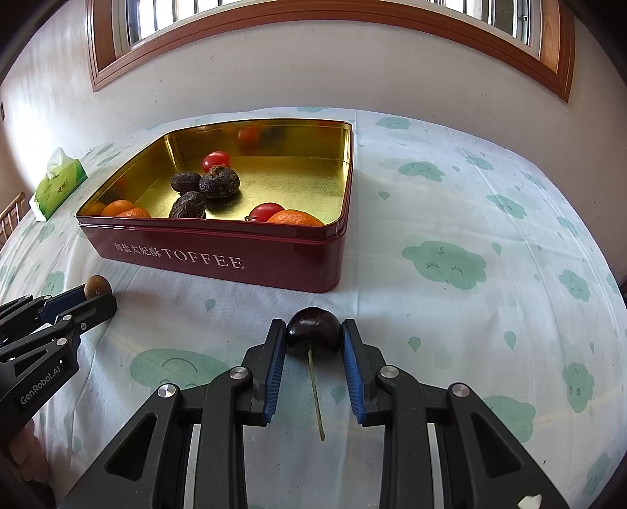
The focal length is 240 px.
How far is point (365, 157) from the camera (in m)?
0.265
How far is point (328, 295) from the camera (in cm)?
14.5
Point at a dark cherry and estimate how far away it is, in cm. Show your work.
Pixel: (314, 327)
Endpoints: (287, 325), (342, 331)
Span in the image = √((342 - 287)² + (331 - 325)²) = 55 px
Actual span ≈ 2.7 cm
Distance from the camera = focal length · actual span / span in the image = 240 · 2.7 / 55 = 11.8 cm
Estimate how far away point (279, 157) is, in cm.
26.0
